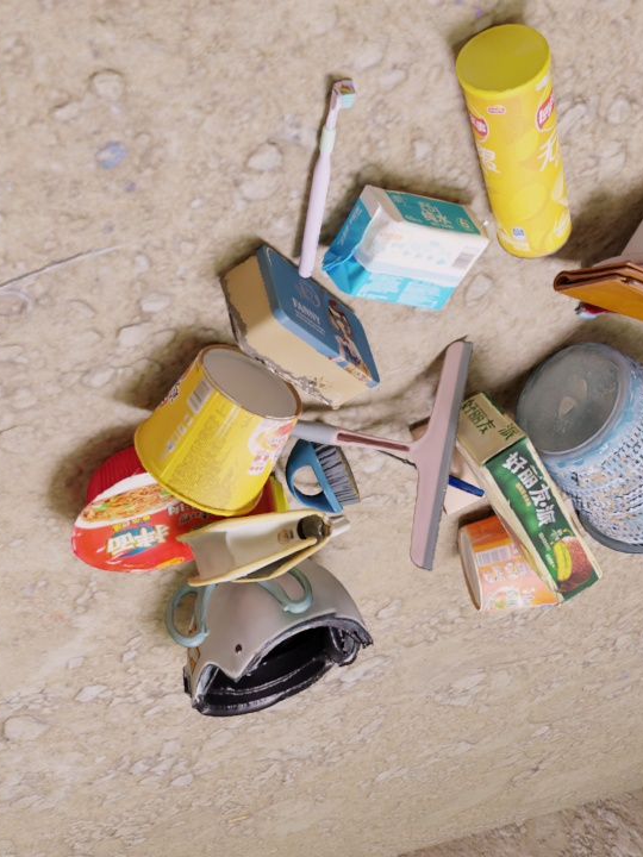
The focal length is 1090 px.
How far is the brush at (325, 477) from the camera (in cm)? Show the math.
Edges: (284, 483), (356, 483)
True size across the line of sight: about 8.1 cm
Apparent size = 356 - 284 = 72 px
Distance = focal length * true size / apparent size = 1090 * 8.1 / 72 = 122.6 cm
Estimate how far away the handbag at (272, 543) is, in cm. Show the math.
Edges: (180, 541), (347, 520)
True size across the line of sight: about 17.0 cm
Apparent size = sqrt((347 - 180)^2 + (541 - 520)^2) = 168 px
Distance = focal length * true size / apparent size = 1090 * 17.0 / 168 = 110.3 cm
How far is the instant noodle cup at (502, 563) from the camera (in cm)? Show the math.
Edges: (464, 525), (523, 608)
True size across the line of sight: about 14.1 cm
Apparent size = sqrt((523 - 464)^2 + (608 - 525)^2) = 102 px
Distance = focal length * true size / apparent size = 1090 * 14.1 / 102 = 150.7 cm
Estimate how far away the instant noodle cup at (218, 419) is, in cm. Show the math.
Edges: (264, 365), (174, 495)
True size across the line of sight: about 14.9 cm
Apparent size = sqrt((264 - 174)^2 + (495 - 365)^2) = 158 px
Distance = focal length * true size / apparent size = 1090 * 14.9 / 158 = 102.8 cm
